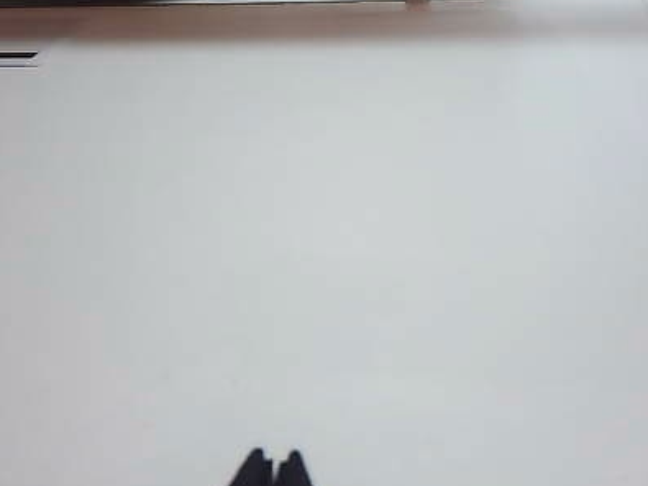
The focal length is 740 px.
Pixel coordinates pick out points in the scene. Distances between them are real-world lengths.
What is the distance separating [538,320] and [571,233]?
0.071m

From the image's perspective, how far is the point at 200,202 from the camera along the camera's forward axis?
0.430 m

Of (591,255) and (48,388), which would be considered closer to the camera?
(48,388)

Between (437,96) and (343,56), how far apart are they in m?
0.108

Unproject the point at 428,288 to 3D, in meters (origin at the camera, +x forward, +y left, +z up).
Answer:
(0.351, -0.049, -0.021)

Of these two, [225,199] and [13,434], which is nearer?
[13,434]

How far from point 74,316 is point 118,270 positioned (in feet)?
0.118

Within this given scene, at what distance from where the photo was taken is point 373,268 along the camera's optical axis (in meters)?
0.368

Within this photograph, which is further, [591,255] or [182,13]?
[182,13]

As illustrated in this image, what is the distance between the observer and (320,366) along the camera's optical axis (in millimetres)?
316

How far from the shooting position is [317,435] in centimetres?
28.7

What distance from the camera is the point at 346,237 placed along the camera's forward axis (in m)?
0.391

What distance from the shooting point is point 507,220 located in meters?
0.391

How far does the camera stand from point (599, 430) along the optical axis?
0.911 ft

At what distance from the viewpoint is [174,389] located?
313 millimetres

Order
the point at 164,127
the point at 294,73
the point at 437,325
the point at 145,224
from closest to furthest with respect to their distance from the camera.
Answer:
the point at 437,325, the point at 145,224, the point at 164,127, the point at 294,73

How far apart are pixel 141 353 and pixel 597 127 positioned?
311mm

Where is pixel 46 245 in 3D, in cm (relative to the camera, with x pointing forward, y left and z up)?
(40.8, 14.9, -0.1)

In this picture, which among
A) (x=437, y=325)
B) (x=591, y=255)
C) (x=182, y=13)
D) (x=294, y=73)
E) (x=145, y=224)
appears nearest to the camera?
(x=437, y=325)

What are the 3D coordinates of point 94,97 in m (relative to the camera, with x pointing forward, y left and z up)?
(0.569, 0.175, 0.111)

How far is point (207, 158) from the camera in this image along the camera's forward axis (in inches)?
18.70

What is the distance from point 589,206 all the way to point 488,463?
0.180 meters

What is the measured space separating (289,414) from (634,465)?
127 millimetres
